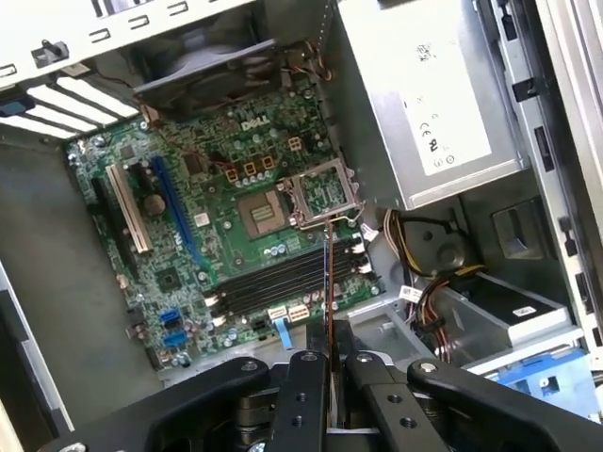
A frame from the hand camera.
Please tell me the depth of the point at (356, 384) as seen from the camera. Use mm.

101 mm or so.

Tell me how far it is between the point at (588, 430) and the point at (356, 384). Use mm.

They're about 50 mm apart.

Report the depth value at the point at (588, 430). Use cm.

The depth is 8 cm.

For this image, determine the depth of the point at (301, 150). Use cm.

36 cm from the camera.

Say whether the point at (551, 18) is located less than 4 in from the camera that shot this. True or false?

False.

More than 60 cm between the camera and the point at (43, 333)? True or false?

False.

